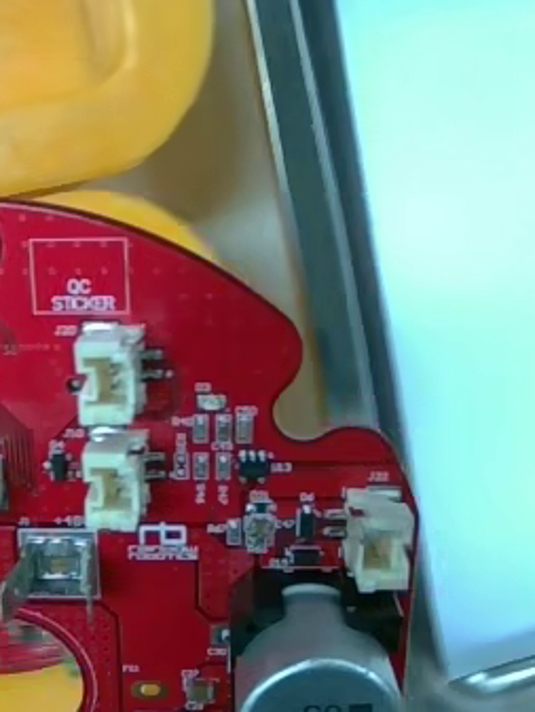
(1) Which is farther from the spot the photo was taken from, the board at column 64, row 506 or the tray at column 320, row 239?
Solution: It would be the tray.
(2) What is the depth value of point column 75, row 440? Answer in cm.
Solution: Close to 8.9 cm.
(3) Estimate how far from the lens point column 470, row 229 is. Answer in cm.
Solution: Around 23.3 cm.
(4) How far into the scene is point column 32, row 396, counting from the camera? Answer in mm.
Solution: It's 88 mm away.
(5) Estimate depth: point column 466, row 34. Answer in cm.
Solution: Depth: 22.6 cm.
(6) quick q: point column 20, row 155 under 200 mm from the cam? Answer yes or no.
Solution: Yes
